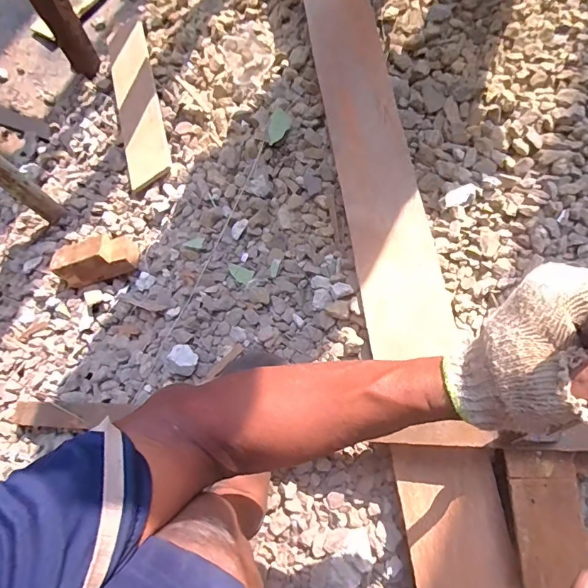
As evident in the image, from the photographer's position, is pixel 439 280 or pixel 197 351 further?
pixel 197 351

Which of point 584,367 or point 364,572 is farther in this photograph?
point 364,572

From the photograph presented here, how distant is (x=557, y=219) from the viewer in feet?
1.950

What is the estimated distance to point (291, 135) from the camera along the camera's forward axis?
29.77 inches

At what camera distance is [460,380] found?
0.842ft

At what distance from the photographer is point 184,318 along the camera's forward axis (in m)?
0.697

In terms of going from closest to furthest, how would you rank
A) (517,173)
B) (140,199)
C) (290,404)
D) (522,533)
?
(290,404), (522,533), (517,173), (140,199)

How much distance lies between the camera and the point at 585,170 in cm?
59.9

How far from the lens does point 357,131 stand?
2.190 ft

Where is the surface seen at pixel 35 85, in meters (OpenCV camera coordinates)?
(-0.692, -0.560, 1.203)

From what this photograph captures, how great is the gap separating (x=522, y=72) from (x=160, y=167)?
0.651m

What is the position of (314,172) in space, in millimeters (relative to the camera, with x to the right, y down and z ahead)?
(36, -203, 718)

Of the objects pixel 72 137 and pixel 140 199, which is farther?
pixel 72 137

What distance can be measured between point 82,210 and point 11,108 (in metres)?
0.547

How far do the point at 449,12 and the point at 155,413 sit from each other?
796 millimetres

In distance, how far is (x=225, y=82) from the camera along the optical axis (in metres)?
0.904

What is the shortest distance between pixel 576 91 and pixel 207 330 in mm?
678

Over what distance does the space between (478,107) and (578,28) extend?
0.225 meters

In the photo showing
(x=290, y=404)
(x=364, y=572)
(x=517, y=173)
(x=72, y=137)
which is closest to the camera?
(x=290, y=404)

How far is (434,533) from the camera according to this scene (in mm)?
498

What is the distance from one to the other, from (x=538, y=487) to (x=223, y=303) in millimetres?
485

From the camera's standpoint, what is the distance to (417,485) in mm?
516

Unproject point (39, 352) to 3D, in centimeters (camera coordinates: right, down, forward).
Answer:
(-44.7, 10.3, 78.9)
